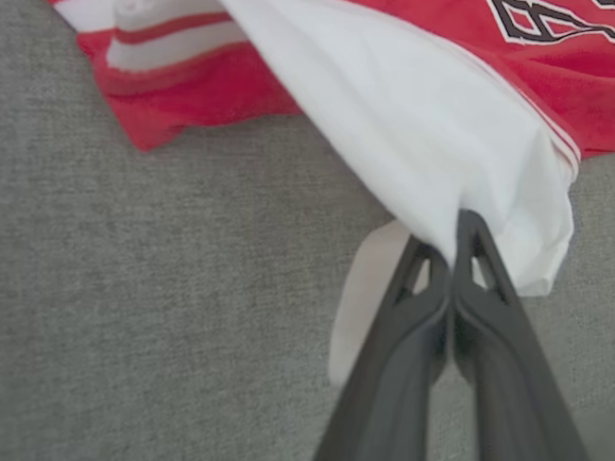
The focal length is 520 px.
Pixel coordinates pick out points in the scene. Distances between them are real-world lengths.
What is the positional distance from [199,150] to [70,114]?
26 millimetres

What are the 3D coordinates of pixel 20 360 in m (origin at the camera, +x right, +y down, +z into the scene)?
(-0.053, 0.024, 0.113)

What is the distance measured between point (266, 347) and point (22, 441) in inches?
1.87

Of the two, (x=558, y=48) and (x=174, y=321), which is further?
(x=558, y=48)

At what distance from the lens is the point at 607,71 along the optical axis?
0.184 meters

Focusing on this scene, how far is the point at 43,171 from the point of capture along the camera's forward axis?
11.8 centimetres

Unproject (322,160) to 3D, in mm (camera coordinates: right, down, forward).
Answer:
(4, -19, 143)

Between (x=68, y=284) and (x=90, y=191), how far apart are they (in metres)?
0.019

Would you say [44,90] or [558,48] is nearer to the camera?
[44,90]

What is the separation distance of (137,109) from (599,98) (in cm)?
14.6

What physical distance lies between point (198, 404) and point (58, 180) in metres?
0.055

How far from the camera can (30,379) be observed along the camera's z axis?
113mm

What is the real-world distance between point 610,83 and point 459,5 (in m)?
0.061

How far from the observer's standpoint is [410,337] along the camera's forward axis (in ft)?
0.245

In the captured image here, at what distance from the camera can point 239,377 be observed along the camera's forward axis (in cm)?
12.6

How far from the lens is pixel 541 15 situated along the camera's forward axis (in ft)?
0.582

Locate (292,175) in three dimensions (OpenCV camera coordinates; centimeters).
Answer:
(-0.3, -1.4, 13.9)

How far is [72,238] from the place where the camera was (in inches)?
4.66

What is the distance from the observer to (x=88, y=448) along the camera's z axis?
11.5cm

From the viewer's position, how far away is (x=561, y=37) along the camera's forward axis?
17.6 cm
